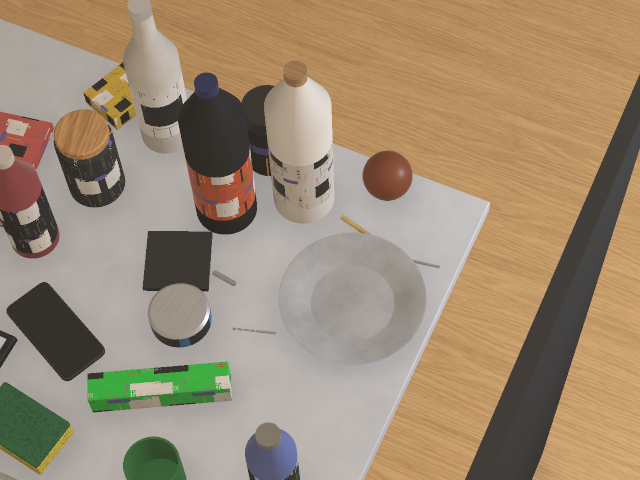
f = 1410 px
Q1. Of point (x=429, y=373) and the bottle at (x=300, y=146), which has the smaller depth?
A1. The bottle at (x=300, y=146)

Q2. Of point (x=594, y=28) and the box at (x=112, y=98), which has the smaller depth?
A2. The box at (x=112, y=98)

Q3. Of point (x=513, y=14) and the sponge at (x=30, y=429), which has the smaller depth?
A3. The sponge at (x=30, y=429)

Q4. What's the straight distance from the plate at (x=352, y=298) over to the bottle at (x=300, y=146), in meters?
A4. Around 0.24 m

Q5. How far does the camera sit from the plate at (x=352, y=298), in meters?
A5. Around 1.95 m

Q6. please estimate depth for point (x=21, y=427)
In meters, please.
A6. Around 1.83 m

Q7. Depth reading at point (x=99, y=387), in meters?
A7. Around 1.85 m

